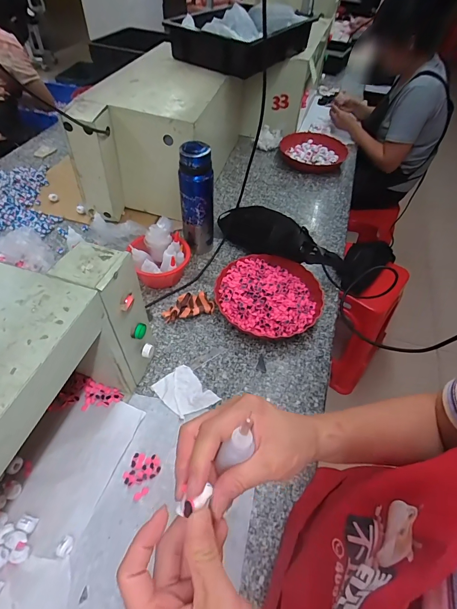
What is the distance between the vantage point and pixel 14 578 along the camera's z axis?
45.6cm

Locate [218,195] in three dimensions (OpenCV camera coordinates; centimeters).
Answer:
(-3.2, -36.1, 110.4)

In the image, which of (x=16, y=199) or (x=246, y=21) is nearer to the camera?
(x=16, y=199)

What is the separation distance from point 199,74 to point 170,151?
1.145ft

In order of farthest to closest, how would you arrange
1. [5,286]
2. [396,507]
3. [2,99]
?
[2,99]
[5,286]
[396,507]

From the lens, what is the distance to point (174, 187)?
93.9cm

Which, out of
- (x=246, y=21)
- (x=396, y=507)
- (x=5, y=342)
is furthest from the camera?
(x=246, y=21)

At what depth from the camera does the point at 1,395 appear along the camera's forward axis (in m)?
0.341

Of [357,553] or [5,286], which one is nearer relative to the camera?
[357,553]

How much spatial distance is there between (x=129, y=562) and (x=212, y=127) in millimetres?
1367

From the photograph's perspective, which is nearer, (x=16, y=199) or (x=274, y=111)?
(x=16, y=199)

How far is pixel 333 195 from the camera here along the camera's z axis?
112.3 centimetres

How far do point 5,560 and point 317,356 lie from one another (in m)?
0.614

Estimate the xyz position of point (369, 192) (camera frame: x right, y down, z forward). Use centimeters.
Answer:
(57.6, -45.7, 136.2)

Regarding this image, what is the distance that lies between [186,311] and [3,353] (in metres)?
0.432

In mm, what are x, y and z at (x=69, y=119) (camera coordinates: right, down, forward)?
(-351, -407, 735)

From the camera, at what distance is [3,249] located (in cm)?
80.7

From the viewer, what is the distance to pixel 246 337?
2.443 feet

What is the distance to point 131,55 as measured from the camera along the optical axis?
146.2 cm

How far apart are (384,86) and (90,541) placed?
6.996 ft

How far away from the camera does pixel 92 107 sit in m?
0.777

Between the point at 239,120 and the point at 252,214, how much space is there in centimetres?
55.5

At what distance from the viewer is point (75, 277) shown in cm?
44.7
